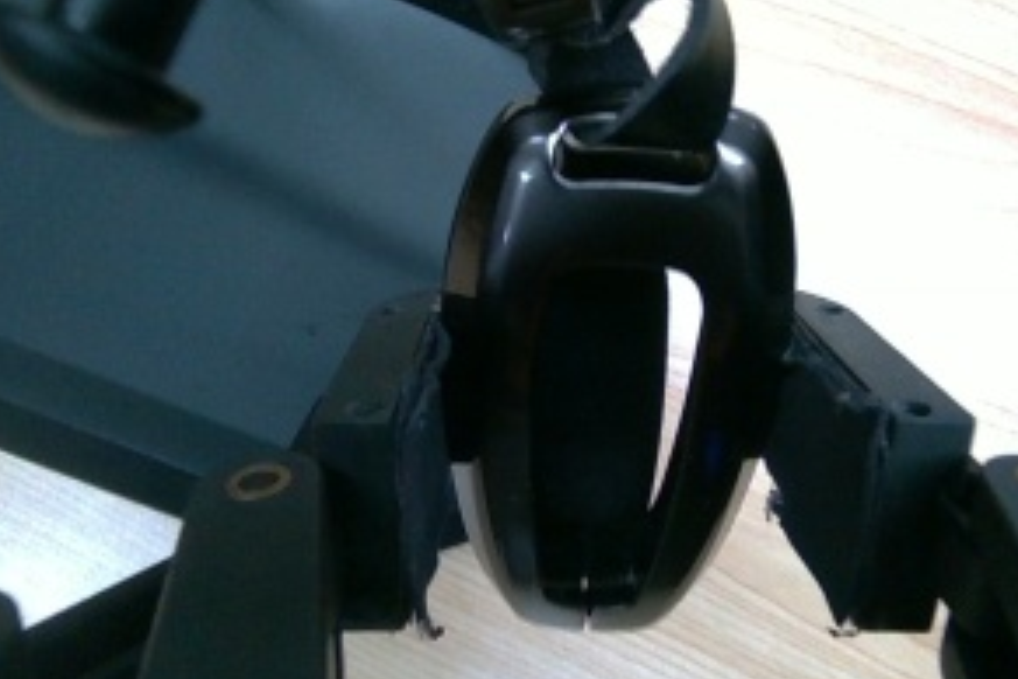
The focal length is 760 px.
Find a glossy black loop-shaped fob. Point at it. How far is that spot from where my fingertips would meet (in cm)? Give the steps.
Where the fingertips would meet: pixel (597, 348), depth: about 11.2 cm
Glossy black loop-shaped fob: pixel (582, 218), depth: about 8.3 cm
Forward = object depth - fingertip depth = 8.3 - 11.2 = -2.9 cm
Right of the fingertips: about -0.4 cm
Down from the fingertips: about -1.6 cm
Distance = sqrt(forward^2 + right^2 + down^2) = sqrt((-2.9)^2 + (-0.4)^2 + (-1.6)^2) = 3.3 cm
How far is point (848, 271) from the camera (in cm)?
21.9
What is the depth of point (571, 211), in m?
0.083
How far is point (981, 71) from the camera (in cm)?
22.0
